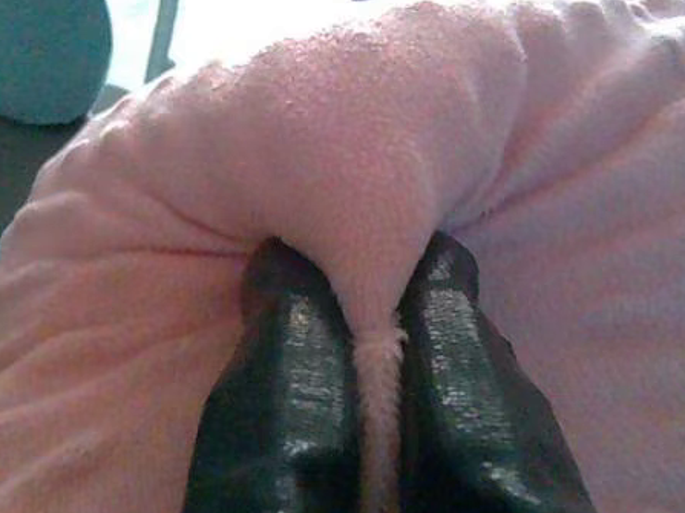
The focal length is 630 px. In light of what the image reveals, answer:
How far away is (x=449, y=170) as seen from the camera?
9.0 centimetres

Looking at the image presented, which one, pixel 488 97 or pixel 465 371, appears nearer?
pixel 465 371

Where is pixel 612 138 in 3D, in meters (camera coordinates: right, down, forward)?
(0.048, -0.021, 0.113)

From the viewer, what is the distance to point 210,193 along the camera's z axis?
0.101m

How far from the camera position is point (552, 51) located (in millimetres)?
114

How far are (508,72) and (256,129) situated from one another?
0.043 m

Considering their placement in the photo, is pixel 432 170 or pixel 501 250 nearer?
pixel 432 170

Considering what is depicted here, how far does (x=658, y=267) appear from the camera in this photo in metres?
0.102

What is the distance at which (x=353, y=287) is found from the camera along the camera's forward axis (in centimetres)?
7.3

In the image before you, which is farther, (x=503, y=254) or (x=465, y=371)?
(x=503, y=254)

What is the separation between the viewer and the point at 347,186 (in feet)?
0.255

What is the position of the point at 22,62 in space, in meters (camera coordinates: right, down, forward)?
(-0.356, -0.217, 0.670)

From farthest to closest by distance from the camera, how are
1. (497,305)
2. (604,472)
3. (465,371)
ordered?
(497,305) > (604,472) > (465,371)

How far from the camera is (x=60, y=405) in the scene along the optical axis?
0.310 ft

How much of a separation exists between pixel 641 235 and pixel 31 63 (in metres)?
0.719

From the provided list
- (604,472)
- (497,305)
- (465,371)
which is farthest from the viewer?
(497,305)

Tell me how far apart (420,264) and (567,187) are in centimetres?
4.6

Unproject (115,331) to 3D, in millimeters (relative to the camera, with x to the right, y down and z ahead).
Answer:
(-39, 13, 106)

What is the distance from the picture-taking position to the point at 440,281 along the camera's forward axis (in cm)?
7.4

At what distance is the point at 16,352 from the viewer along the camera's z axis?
0.363ft

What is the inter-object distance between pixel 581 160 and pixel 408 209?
50mm

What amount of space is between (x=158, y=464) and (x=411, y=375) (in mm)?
41
